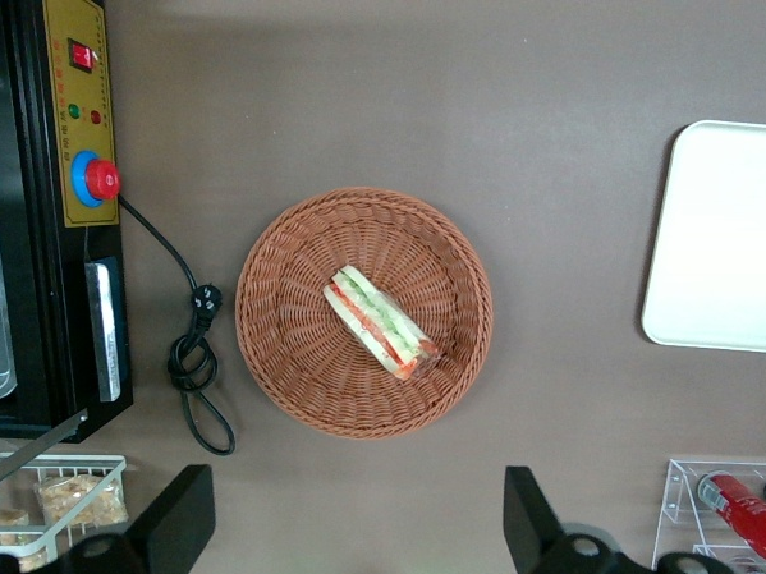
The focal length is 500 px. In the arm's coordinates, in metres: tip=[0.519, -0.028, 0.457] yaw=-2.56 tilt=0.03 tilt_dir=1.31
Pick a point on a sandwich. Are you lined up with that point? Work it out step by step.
Sandwich: pixel (372, 316)
Going straight down, the gripper lands at: (395, 290)
Error right in the picture ~ -0.022 m
Error up in the picture ~ -0.018 m
Picture right, in the arm's axes = (cos(yaw), sin(yaw)) = (cos(-2.56), sin(-2.56)) = (-0.836, -0.549)
Picture up, in the arm's axes = (-sin(yaw), cos(yaw)) = (0.549, -0.836)
Move = error right * picture right + error up * picture up = -0.022 * (-0.836, -0.549) + (-0.018) * (0.549, -0.836) = (0.009, 0.027) m
Goal = tip + move = (0.519, -0.028) + (0.009, 0.027) = (0.528, -0.001) m
Distance to move = sqrt(0.009**2 + 0.027**2) = 0.028 m
Lined up (within 0.02 m)? 0.028 >= 0.02, so no
